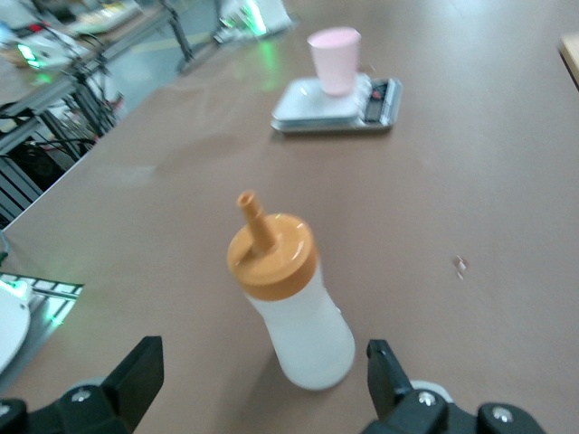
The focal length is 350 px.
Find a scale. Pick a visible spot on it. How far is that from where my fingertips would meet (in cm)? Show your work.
Where the fingertips would meet: pixel (268, 345), depth ≈ 16.4 cm
Scale: pixel (304, 110), depth ≈ 57.6 cm
Ahead = object depth − fingertip depth = 57.6 − 16.4 = 41.2 cm
Right of the fingertips ≈ 3.2 cm
Down from the fingertips ≈ -23.7 cm
Total distance = √(ahead² + right² + down²) = √(41.2² + 3.2² + (-23.7)²) = 47.6 cm
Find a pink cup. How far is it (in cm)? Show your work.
Position in the image: (335, 45)
Edge pixels: (334, 28), (334, 95)
Span in pixels = 95 − 28 = 67 px
Actual span ≈ 10.4 cm
Depth = focal length × actual span ÷ span in pixels = 350 × 10.4 ÷ 67 = 54.3 cm
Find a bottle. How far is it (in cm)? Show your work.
Position in the image: (272, 255)
Edge pixels: (254, 307), (321, 271)
Span in pixels = √((321 − 254)² + (307 − 271)²) = 76 px
Actual span ≈ 4.7 cm
Depth = focal length × actual span ÷ span in pixels = 350 × 4.7 ÷ 76 = 21.6 cm
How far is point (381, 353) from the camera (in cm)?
13.3
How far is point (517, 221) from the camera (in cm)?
37.4
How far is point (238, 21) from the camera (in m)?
1.007
